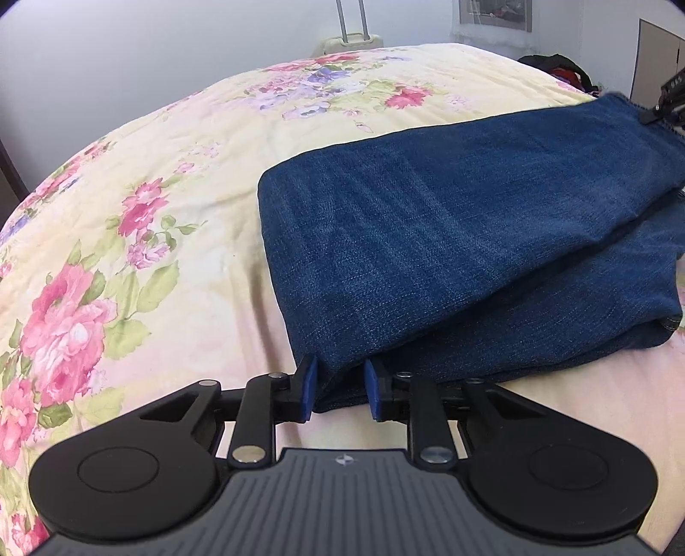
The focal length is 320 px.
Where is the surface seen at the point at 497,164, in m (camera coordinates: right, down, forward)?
(0.127, -0.101, 0.230)

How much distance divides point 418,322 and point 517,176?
0.17 metres

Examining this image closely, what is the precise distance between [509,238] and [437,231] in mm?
45

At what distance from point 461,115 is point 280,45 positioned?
174.0 cm

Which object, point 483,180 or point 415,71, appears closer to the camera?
point 483,180

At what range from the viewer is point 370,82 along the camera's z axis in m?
0.52

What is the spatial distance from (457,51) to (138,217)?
0.92 m

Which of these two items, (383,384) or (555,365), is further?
(555,365)

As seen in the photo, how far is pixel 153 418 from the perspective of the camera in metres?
0.07

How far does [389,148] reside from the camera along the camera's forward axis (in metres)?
0.25

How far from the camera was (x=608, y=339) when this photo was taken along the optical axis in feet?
0.50

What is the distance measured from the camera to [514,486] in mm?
45

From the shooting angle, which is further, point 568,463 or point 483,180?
point 483,180

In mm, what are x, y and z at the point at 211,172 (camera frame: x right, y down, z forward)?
(-168, -144, 365)

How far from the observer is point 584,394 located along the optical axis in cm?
14.8

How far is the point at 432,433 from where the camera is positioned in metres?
0.07

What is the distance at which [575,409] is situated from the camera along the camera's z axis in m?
0.14

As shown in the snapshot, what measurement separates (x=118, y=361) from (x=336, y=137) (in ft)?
1.14

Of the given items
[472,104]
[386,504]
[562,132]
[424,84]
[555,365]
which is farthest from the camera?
[424,84]

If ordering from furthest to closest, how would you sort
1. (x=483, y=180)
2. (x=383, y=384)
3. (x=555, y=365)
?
(x=483, y=180) > (x=555, y=365) > (x=383, y=384)

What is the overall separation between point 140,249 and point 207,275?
10.9cm

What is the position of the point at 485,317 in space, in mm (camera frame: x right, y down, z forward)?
(79, 18, 167)

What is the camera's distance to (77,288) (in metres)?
0.27
